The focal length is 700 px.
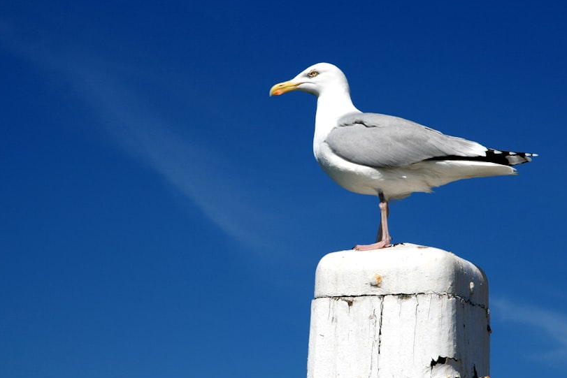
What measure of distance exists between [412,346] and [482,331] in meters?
0.96

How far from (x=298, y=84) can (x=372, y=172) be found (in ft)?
5.34

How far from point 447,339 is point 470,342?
0.43 metres

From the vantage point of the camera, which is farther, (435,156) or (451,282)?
(435,156)

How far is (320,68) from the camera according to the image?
24.6 ft

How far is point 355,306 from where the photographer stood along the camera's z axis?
521 centimetres

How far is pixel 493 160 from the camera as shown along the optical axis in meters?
6.44

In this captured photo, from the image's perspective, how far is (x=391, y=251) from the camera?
529 cm

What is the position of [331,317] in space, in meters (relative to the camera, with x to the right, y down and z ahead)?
(0.36, 0.97, 5.29)

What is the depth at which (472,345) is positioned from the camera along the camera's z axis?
210 inches

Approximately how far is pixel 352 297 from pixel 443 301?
675 millimetres

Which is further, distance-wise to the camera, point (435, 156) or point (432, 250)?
point (435, 156)

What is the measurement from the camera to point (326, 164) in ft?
22.0

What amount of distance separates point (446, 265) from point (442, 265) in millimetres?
30

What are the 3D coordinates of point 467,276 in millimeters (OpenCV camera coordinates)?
(1406, 669, 5344)

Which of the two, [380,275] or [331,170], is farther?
[331,170]

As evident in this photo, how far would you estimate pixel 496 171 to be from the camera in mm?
6476

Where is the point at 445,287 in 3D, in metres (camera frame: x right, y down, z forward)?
(1.17, 0.71, 5.06)

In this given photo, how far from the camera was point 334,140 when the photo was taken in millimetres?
6671

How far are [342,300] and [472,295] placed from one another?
1.03 m

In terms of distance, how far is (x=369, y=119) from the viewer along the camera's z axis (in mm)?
6812
